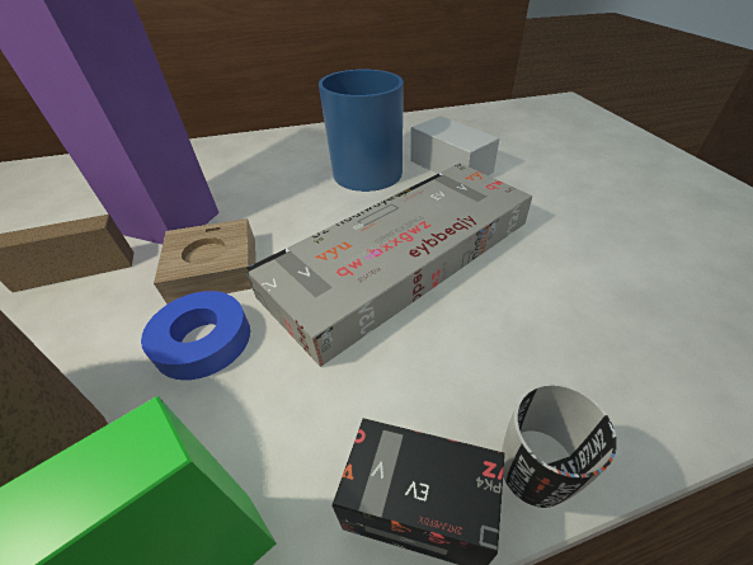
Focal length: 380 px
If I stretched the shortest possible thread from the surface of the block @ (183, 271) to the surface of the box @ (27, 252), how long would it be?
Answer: 3.7 cm
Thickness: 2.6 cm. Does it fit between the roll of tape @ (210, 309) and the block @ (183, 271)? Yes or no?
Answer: No
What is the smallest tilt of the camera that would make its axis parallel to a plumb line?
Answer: 46 deg
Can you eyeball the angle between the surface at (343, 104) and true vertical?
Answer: 0 deg
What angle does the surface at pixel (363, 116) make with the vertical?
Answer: 1 deg
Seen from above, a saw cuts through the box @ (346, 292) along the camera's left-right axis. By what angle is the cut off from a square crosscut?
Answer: 52 deg
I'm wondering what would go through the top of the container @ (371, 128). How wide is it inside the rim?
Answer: 8.0 cm
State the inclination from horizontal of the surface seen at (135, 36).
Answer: 90 deg
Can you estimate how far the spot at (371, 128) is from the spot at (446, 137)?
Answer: 9.7 cm
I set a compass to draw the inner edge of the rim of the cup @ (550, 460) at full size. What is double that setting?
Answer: 4.4 cm
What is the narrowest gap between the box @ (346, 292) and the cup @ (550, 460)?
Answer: 12.1 cm
